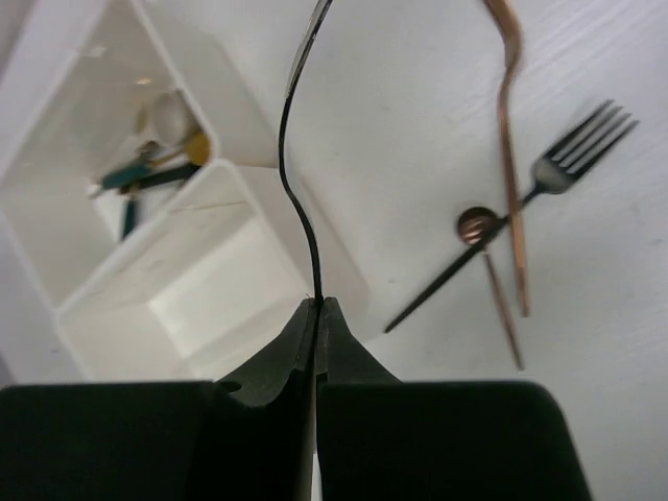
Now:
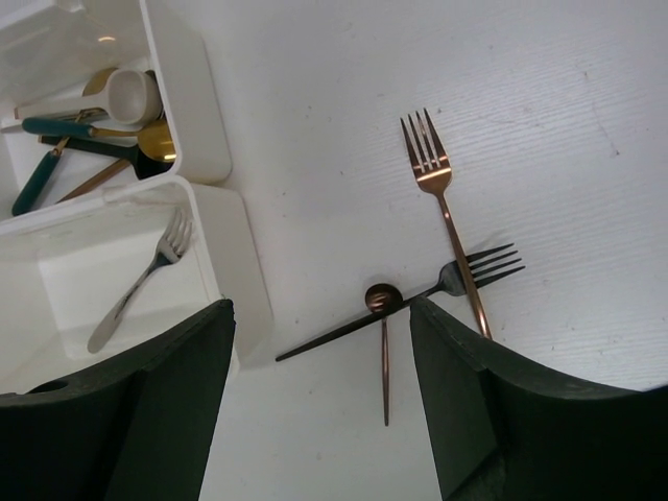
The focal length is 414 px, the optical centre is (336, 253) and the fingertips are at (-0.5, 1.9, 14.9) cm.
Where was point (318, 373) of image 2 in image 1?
[431, 330]
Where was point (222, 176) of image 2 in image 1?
[271, 158]
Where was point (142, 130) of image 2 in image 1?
[188, 144]
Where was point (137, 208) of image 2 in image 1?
[202, 213]
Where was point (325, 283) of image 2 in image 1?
[408, 232]
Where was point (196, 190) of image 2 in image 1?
[243, 170]
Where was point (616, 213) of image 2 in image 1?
out of view
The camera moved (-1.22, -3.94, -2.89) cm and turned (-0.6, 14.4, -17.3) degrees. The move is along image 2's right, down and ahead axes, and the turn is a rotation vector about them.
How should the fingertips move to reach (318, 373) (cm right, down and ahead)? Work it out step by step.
Same point in image 1: (431, 330)
Lens distortion: small
Corrected for the turn = (431, 330) rotated by (0.6, -14.4, 17.3) degrees = (301, 333)
Disparity in y = 333 − 373 = -40 px
Pixels from centre = 333 − 253 = 80 px
Depth = (focal length × move down − pixels from centre × move ahead) / disparity = (414 × (-3.94) − 80 × (-2.89)) / (-40) = (-1631.16 − (-231.2)) / (-40) = -1399.96 / (-40) = 35.0 cm
Right of the camera = (x − centre x) × depth / focal length = (318 − 336) × 35.0 / 414 = -1.5 cm
Down from the camera = (y − centre y) × depth / focal length = (373 − 253) × 35.0 / 414 = 10.1 cm
From the fingertips = (right, down, depth) − fingertips = (-1.5, 10.1, 35.0) − (-0.5, 1.9, 14.9) = (-1.0, 8.2, 20.1) cm
Between the fingers? no
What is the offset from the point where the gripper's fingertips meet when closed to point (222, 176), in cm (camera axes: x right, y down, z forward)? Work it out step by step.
Same point in image 1: (271, 158)
Lens distortion: small
Corrected for the turn = (271, 158) rotated by (0.6, -14.4, 17.3) degrees = (194, 115)
Disparity in y = 115 − 176 = -61 px
Pixels from centre = 115 − 253 = -138 px
Depth = (focal length × move down − pixels from centre × move ahead) / disparity = (414 × (-3.94) − (-138) × (-2.89)) / (-61) = (-1631.16 − 398.82) / (-61) = -2029.98 / (-61) = 33.3 cm
Right of the camera = (x − centre x) × depth / focal length = (222 − 336) × 33.3 / 414 = -9.2 cm
Down from the camera = (y − centre y) × depth / focal length = (176 − 253) × 33.3 / 414 = -6.2 cm
From the fingertips = (right, down, depth) − fingertips = (-9.2, -6.2, 33.3) − (-0.5, 1.9, 14.9) = (-8.7, -8.1, 18.4) cm
Between the fingers? no
